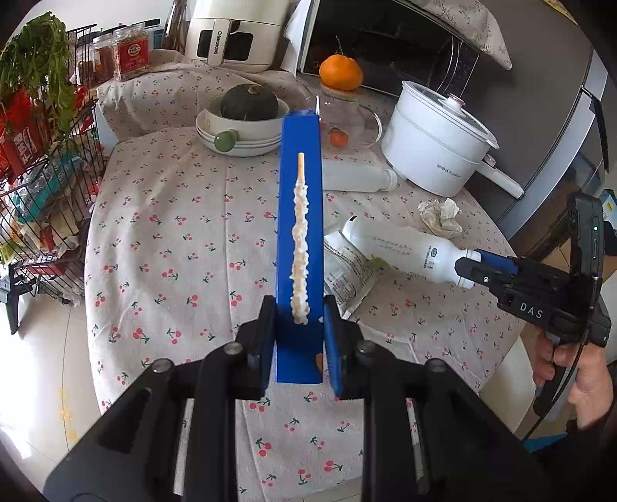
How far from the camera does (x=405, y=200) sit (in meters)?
0.400

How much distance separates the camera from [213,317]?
0.211 meters

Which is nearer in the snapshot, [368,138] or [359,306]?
[359,306]

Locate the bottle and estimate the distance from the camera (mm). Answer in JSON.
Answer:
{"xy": [404, 251], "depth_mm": 228}

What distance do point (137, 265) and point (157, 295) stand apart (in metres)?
0.045

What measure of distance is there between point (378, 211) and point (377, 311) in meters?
0.175

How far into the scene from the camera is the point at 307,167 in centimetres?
12.5

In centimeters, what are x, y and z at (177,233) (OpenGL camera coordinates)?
(-14.6, 1.2, -26.0)

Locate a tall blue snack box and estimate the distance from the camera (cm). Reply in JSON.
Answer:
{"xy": [309, 231], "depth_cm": 11.8}

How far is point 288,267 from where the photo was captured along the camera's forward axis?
0.114m

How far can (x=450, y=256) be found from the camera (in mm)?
201

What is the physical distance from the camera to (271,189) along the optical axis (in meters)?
0.343

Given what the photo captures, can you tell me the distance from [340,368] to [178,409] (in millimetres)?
55

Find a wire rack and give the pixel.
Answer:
(34, 193)

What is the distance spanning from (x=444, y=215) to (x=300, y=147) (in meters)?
0.313

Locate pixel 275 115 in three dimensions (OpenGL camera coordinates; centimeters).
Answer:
(-3.8, 21.6, -35.9)

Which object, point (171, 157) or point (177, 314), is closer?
point (177, 314)

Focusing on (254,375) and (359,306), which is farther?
(359,306)

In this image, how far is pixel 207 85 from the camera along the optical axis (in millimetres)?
406

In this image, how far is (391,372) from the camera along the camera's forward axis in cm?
6.2
